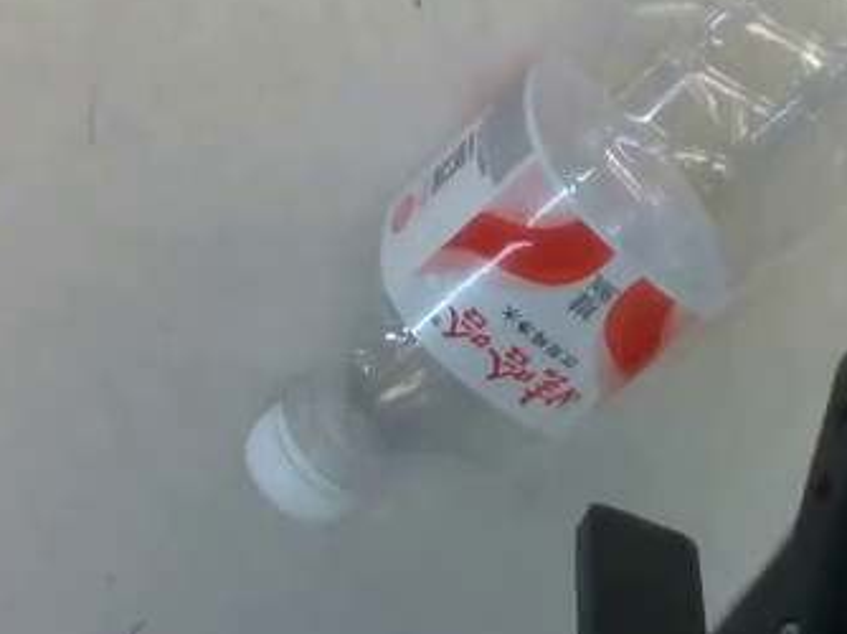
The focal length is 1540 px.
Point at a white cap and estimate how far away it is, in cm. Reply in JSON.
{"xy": [287, 478], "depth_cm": 37.5}
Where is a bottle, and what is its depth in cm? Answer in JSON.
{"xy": [609, 204], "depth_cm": 30.7}
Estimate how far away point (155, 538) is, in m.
0.444
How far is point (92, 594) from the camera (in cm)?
45.9
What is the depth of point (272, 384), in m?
0.410
